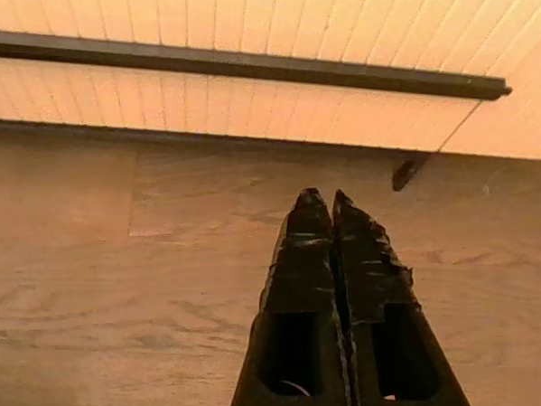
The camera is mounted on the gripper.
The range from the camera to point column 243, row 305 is 0.679 m.
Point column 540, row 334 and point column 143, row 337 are 0.480 m apart.
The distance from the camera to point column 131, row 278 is 0.675 m.
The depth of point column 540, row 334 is 0.705 m.
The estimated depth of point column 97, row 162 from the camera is 0.727 m.
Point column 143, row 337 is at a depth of 0.650 m.
